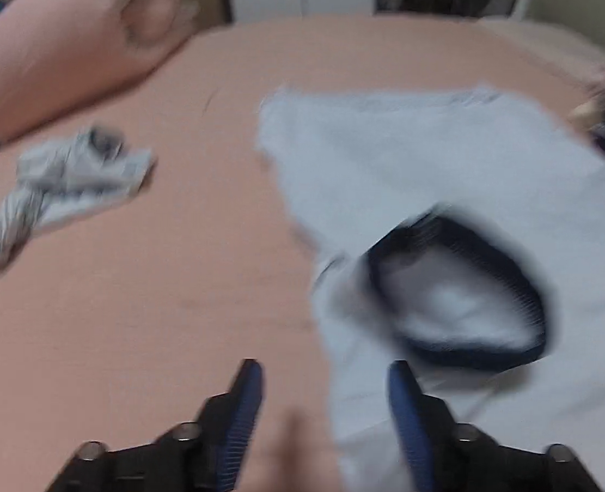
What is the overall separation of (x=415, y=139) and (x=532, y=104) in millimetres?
202

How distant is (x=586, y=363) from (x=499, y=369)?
0.06 meters

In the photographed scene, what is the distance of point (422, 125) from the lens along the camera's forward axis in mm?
306

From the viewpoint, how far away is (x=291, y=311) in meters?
0.18

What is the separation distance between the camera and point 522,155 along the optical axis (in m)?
0.26

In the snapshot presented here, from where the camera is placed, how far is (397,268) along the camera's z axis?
172mm

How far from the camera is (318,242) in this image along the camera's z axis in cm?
20.3

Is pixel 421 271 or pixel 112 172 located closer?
pixel 421 271

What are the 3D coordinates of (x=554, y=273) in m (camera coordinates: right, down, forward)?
(0.154, 0.013, 0.162)

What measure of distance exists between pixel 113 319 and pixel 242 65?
509 mm

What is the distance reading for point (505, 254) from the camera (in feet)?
0.50

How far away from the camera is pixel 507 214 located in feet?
0.67

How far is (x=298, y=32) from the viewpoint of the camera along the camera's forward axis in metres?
0.72

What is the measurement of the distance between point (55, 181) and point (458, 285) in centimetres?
38.2

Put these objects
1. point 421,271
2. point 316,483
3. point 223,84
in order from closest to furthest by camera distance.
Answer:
point 316,483 → point 421,271 → point 223,84

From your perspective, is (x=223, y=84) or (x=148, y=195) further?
(x=223, y=84)

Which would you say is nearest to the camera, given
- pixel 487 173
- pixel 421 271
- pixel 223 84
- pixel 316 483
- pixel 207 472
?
pixel 207 472

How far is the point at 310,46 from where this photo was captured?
598 millimetres

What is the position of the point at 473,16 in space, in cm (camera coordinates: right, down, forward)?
(95.4, -138.8, 142.7)

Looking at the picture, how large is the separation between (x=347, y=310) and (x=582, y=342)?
138mm

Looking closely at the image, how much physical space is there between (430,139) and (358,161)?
0.279 feet

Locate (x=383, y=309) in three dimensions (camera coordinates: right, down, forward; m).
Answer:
(0.041, 0.032, 0.162)

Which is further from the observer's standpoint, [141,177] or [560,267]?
[141,177]
